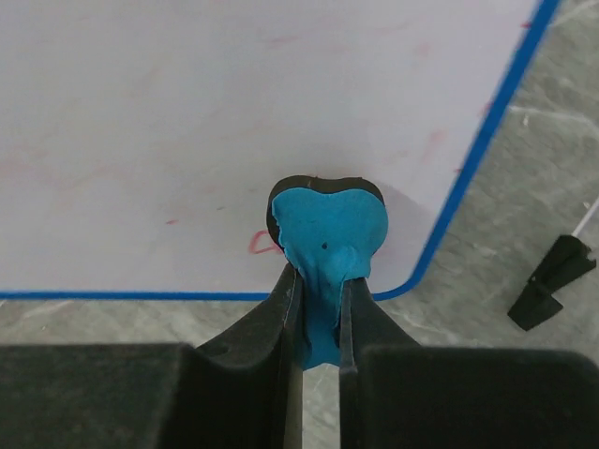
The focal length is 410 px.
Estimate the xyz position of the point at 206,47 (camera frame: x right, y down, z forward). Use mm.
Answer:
(-25, -49, 114)

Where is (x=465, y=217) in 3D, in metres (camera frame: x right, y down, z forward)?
(0.120, -0.005, 0.283)

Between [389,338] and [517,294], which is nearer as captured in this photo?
[389,338]

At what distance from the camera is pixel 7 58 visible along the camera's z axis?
0.378 feet

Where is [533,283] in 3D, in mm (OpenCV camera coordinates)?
(165, 42, 269)

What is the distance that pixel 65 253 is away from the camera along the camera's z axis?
0.17 m

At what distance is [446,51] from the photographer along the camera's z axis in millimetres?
110

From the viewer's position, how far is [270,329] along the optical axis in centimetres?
9.0

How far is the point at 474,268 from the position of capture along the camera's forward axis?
0.28 meters

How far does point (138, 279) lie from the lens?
180 millimetres

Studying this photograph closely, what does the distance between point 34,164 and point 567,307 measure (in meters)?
0.32

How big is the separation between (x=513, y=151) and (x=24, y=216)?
0.953ft

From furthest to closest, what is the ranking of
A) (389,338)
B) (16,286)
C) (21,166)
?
1. (16,286)
2. (21,166)
3. (389,338)

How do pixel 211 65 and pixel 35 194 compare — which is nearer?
pixel 211 65

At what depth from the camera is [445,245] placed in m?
0.28

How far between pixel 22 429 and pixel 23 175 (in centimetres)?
13.4

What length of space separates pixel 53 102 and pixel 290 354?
100mm

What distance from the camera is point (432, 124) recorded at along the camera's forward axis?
12.7 centimetres

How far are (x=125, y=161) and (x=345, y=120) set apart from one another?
2.90 inches

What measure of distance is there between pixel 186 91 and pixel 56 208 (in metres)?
0.07

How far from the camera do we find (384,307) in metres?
0.28

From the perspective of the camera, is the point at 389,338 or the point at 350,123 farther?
the point at 350,123

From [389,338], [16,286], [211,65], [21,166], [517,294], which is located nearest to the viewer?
[389,338]
